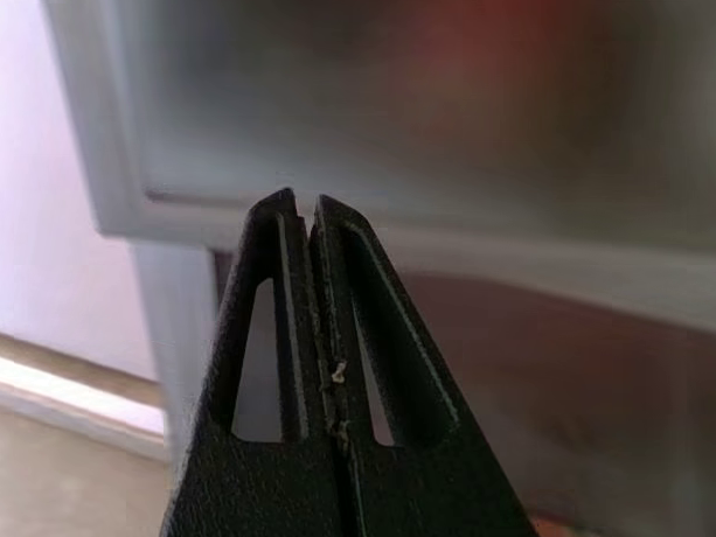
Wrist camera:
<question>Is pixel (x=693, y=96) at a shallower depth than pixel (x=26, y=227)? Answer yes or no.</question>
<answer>yes</answer>
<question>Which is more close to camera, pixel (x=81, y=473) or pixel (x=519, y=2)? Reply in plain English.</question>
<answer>Pixel (x=519, y=2) is closest.</answer>
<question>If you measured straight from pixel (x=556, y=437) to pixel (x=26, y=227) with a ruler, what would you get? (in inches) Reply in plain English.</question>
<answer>28.7 inches or so.</answer>
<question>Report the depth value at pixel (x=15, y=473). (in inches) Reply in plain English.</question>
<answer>50.5 inches, roughly.</answer>
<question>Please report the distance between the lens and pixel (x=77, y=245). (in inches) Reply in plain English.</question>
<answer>39.0 inches, roughly.</answer>
